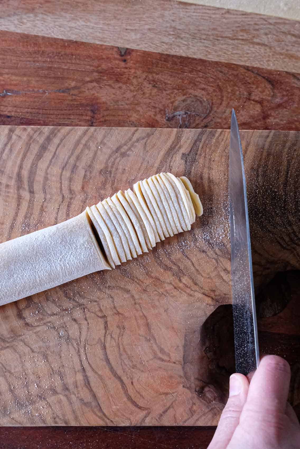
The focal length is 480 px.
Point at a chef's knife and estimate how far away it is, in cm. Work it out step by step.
Pixel: (241, 261)
Endpoints: (232, 109), (247, 373)
Size in the image = √((247 - 232)² + (373 - 109)²) = 264 px
True size ≈ 20.0 cm
Depth = focal length · true size / size in the image = 480 · 20.0 / 264 = 36.4 cm
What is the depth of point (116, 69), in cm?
42.3
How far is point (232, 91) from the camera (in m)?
0.419
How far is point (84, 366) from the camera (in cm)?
38.7
